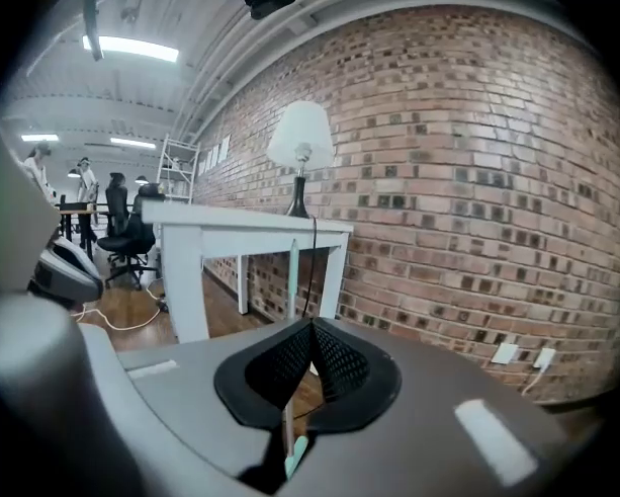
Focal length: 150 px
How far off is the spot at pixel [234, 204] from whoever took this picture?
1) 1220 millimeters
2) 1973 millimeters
1) 1220 millimeters

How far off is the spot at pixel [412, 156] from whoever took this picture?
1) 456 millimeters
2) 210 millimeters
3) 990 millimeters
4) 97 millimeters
1) 456 millimeters

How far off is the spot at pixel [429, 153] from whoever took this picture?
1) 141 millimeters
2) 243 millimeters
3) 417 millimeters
3) 417 millimeters

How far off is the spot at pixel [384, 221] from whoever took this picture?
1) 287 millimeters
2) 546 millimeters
2) 546 millimeters

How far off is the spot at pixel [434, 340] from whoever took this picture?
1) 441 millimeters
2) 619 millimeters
1) 441 millimeters

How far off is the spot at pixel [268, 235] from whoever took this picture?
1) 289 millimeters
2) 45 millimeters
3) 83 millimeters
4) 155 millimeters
1) 289 millimeters

